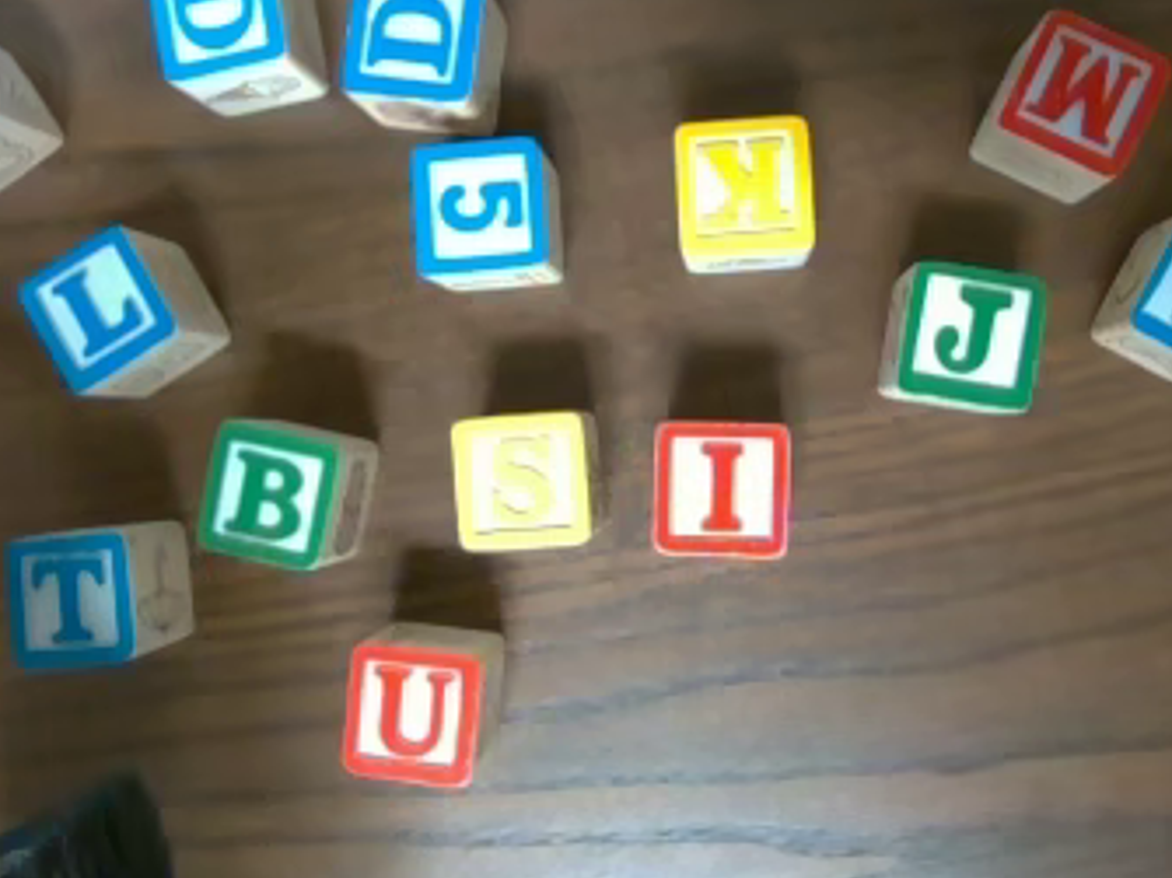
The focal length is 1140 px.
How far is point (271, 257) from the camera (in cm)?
29.4
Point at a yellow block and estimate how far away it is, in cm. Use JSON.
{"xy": [516, 452], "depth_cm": 25.8}
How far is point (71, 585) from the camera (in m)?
0.265
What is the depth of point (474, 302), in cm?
29.0
